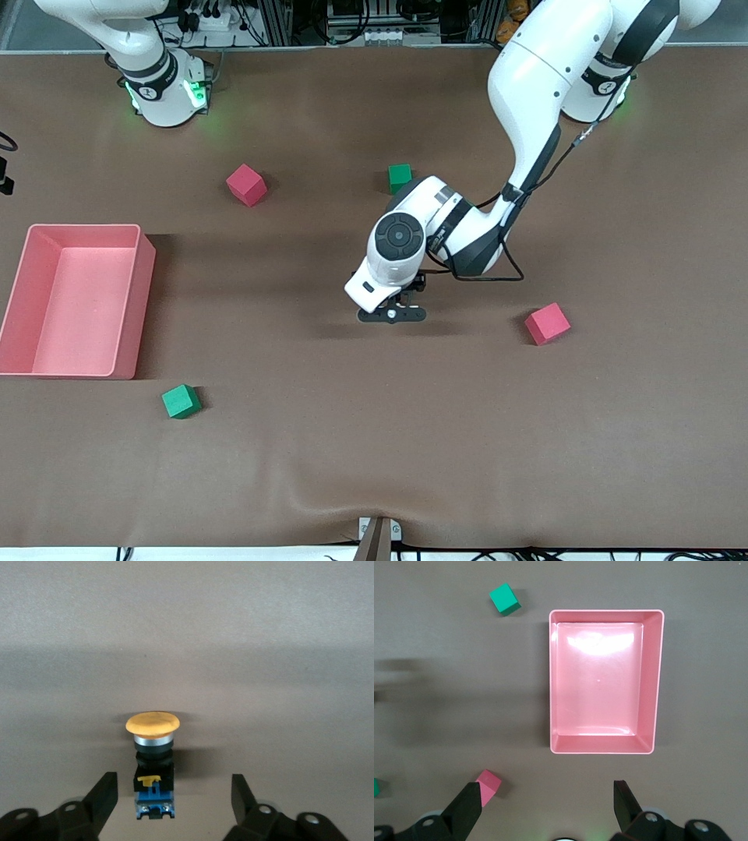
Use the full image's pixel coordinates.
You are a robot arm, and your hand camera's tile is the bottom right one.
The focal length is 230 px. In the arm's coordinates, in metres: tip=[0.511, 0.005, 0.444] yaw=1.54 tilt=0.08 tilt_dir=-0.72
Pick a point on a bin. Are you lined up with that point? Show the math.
Bin: at (657, 677)
Spot straight below the gripper: (564, 695)
Error right in the picture ≈ 0.207 m
Error up in the picture ≈ 0.051 m
Picture right, in the arm's axes = (cos(yaw), sin(yaw)) = (cos(1.54), sin(1.54)) = (0.031, 1.000)
Picture up, in the arm's axes = (-sin(yaw), cos(yaw)) = (-1.000, 0.031)
Move = error right × picture right + error up × picture up = 0.207 × (0.031, 1.000) + 0.051 × (-1.000, 0.031) = (-0.045, 0.209) m
Target = tip + move = (0.511, 0.005) + (-0.045, 0.209) = (0.466, 0.214) m
Length of the move = √((-0.045)² + 0.209²) = 0.214 m
Lined up (within 0.02 m)? 0.214 ≥ 0.02, so no
